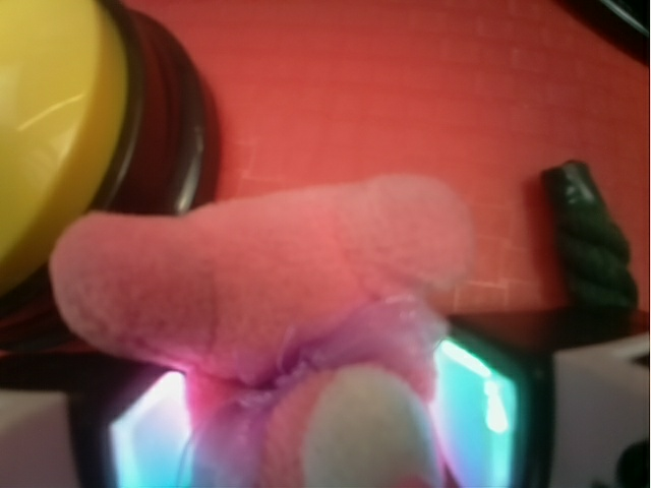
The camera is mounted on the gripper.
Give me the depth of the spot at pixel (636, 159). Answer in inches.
Its depth is about 2.7 inches.
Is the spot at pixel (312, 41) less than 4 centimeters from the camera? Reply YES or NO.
NO
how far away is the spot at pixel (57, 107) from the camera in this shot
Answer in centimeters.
Around 4.7 centimeters.
